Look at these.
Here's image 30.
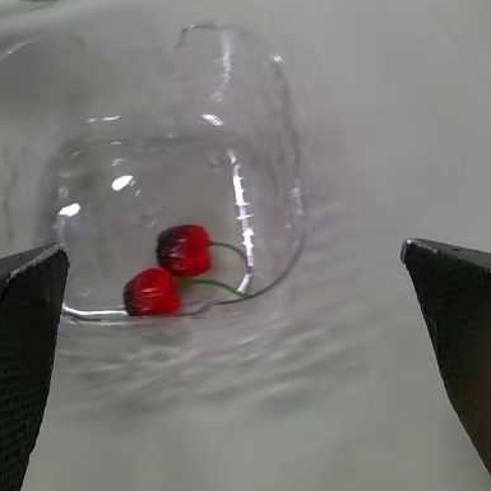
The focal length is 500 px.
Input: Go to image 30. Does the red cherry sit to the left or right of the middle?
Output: Left
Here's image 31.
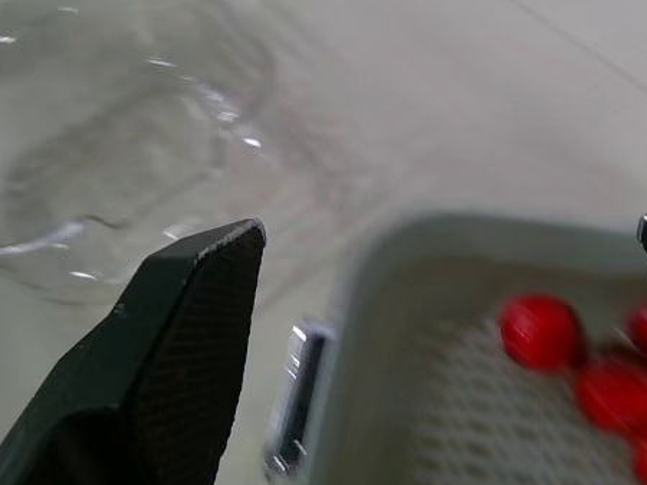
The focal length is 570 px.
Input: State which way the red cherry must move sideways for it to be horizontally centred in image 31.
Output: Left
